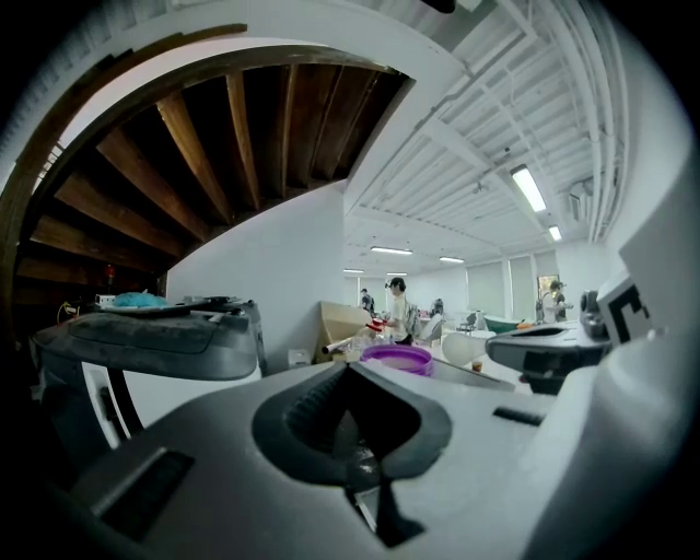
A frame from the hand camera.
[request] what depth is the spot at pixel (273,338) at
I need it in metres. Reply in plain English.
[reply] From the viewpoint of this photo, the spot at pixel (273,338) is 1.38 metres away.
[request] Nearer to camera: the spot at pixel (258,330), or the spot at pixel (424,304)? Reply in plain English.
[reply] Looking at the spot at pixel (258,330) and the spot at pixel (424,304), what sits nearer the lens is the spot at pixel (258,330).
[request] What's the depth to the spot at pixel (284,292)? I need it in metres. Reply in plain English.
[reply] The scene depth at the spot at pixel (284,292) is 1.46 metres.
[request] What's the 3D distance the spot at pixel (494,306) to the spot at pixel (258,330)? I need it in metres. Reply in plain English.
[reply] The Euclidean distance from the spot at pixel (494,306) to the spot at pixel (258,330) measures 6.21 metres.
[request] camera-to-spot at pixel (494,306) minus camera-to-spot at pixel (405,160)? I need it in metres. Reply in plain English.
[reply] With the spot at pixel (405,160) set to zero depth, the spot at pixel (494,306) sits at 2.70 metres.
